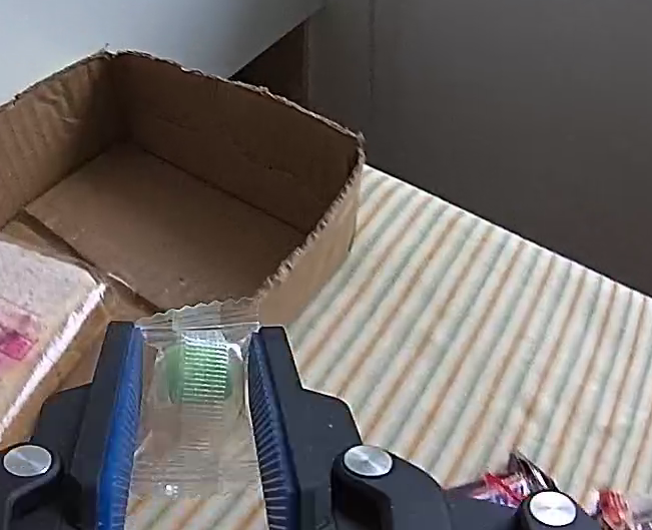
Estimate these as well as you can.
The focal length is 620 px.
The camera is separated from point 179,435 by 11.2 cm.
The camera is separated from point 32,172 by 29.7 cm.
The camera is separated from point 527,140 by 69.7 cm.
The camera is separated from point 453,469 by 23.4 cm.
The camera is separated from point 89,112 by 31.5 cm.
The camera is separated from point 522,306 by 28.8 cm.
